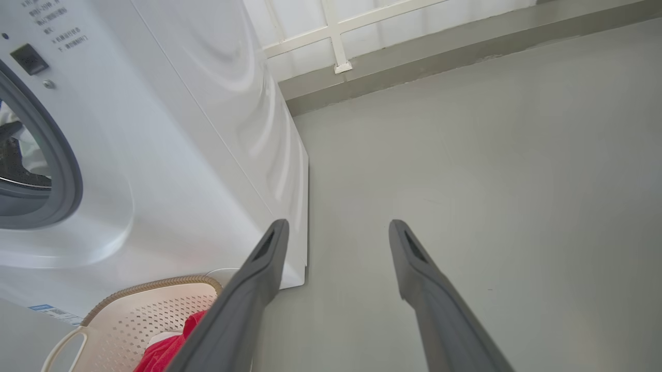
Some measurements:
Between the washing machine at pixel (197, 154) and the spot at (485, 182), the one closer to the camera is the washing machine at pixel (197, 154).
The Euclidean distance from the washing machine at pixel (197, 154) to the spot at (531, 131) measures 27.8 inches.
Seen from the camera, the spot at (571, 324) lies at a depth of 12.9 inches.
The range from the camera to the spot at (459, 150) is 24.5 inches.
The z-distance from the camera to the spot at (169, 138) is 9.8 inches.
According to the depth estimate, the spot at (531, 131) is 23.3 inches from the camera.
